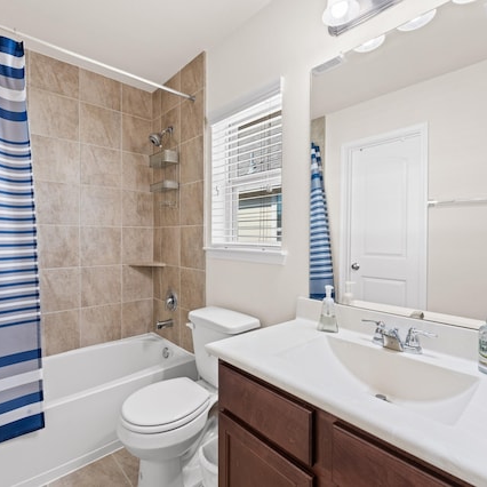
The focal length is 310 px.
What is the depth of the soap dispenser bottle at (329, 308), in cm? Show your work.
Endpoints: (331, 285), (323, 331)
Actual size ≈ 18.5 cm
Apparent size = √((331 - 323)² + (331 - 285)²) = 47 px
Distance from the camera = focal length · actual size / apparent size = 310 · 18.5 / 47 = 122.0 cm
